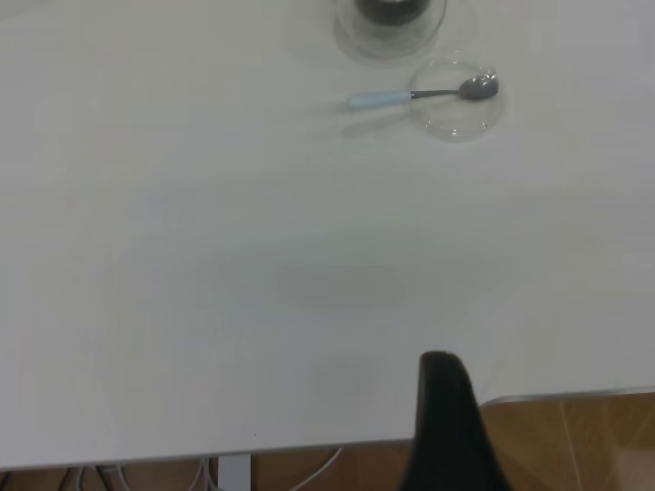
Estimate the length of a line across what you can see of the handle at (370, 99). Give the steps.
True size: about 5.8 cm
Opposite edges: (347, 102), (410, 96)
Size in the image = sqrt((410 - 347)^2 + (102 - 96)^2) = 63 px
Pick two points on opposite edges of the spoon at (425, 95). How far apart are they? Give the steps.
True size: about 13.4 cm
Opposite edges: (352, 107), (497, 85)
Size in the image = sqrt((497 - 352)^2 + (107 - 85)^2) = 147 px
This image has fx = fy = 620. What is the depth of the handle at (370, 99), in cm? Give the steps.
Depth = focal length * true size / size in the image = 620 * 5.8 / 63 = 57.1 cm
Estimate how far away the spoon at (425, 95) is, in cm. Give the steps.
Depth = focal length * true size / size in the image = 620 * 13.4 / 147 = 56.5 cm
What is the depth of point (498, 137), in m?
0.556
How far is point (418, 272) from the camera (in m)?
0.506
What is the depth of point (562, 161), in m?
0.544
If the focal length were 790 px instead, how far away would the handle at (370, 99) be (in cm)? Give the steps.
Depth = focal length * true size / size in the image = 790 * 5.8 / 63 = 72.7 cm
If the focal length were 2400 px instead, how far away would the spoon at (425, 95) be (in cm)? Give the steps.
Depth = focal length * true size / size in the image = 2400 * 13.4 / 147 = 218.8 cm
